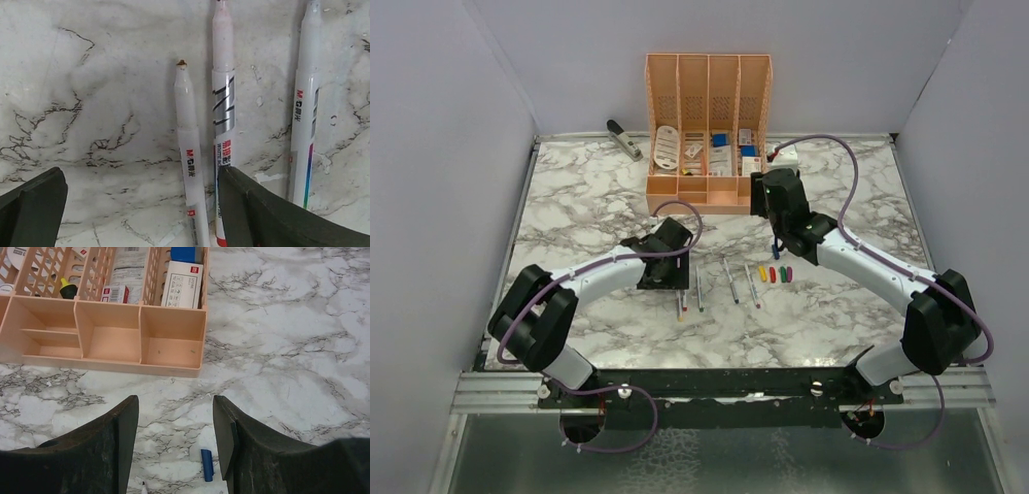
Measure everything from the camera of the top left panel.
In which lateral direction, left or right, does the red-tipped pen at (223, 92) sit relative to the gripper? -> right
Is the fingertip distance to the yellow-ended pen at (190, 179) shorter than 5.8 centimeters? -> yes
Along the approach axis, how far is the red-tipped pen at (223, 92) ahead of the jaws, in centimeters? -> roughly 2.2 centimeters
